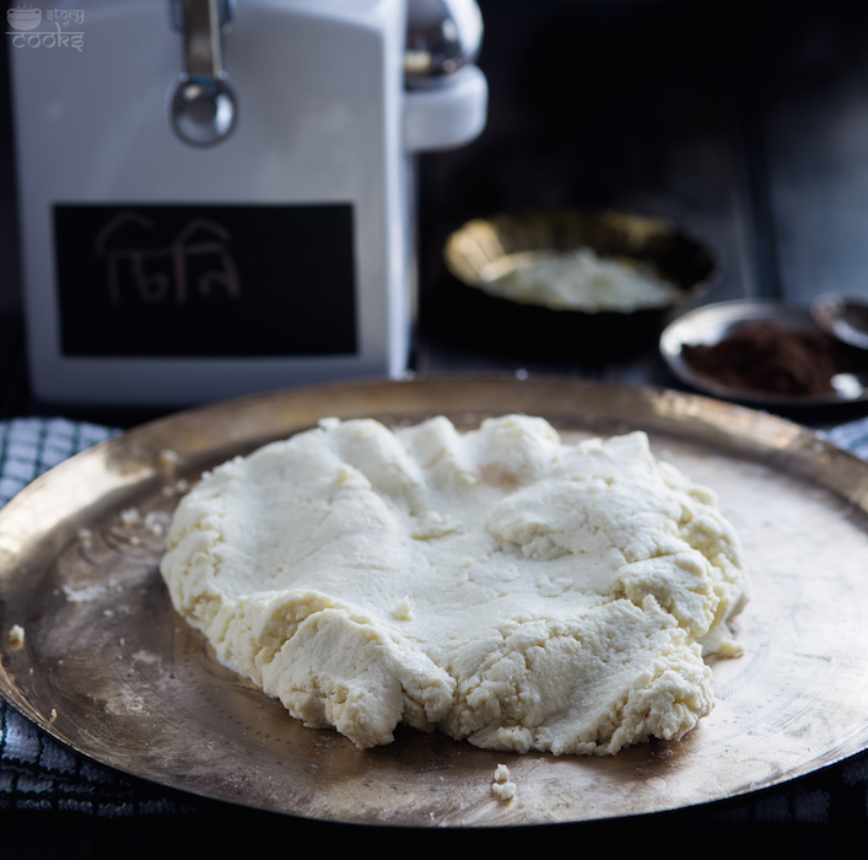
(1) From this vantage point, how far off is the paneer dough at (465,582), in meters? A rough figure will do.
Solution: about 0.45 m
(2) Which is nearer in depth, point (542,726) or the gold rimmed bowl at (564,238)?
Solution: point (542,726)
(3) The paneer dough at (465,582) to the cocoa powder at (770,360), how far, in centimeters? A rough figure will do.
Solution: about 19 cm
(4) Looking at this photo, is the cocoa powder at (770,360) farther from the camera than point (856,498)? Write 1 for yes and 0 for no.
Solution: 1
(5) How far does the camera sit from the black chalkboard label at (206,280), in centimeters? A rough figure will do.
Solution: about 56 cm
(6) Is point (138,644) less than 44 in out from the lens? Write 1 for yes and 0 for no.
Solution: 1
